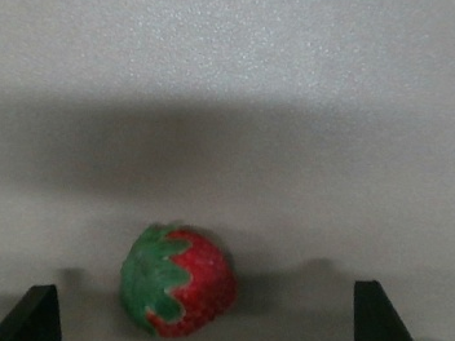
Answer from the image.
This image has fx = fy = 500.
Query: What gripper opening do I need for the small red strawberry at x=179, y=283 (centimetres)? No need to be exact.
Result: Something like 3 cm.
